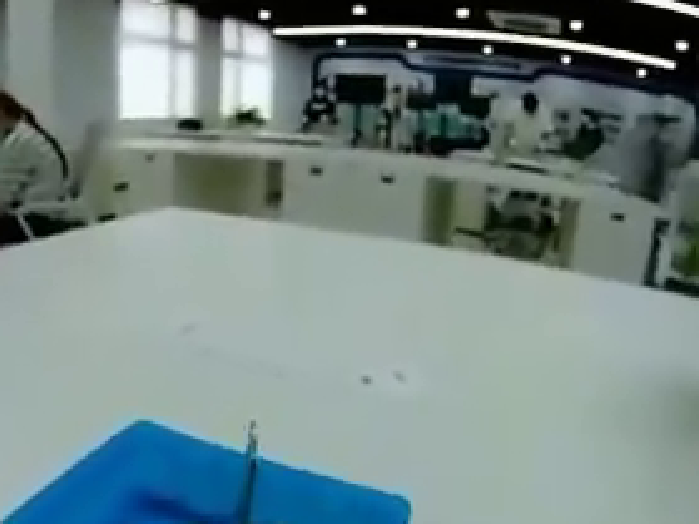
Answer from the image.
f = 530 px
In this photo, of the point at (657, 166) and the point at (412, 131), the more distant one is the point at (412, 131).
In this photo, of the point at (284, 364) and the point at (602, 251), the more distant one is the point at (602, 251).
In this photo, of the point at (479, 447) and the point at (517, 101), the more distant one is the point at (517, 101).
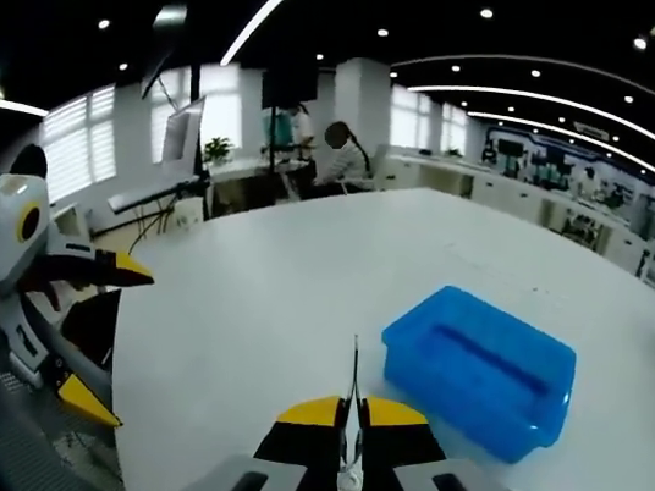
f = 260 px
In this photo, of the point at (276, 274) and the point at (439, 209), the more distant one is the point at (439, 209).
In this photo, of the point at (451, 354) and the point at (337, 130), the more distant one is the point at (337, 130).
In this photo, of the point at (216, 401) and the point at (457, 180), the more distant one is the point at (457, 180).
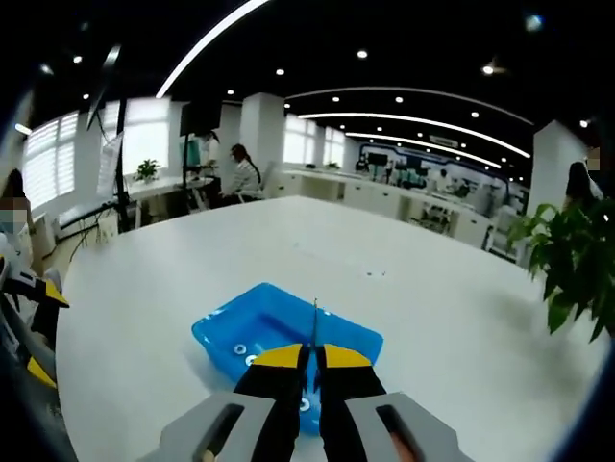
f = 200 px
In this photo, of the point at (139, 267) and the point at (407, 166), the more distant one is the point at (407, 166).
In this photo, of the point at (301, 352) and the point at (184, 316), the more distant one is the point at (184, 316).
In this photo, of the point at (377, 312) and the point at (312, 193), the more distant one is the point at (312, 193).
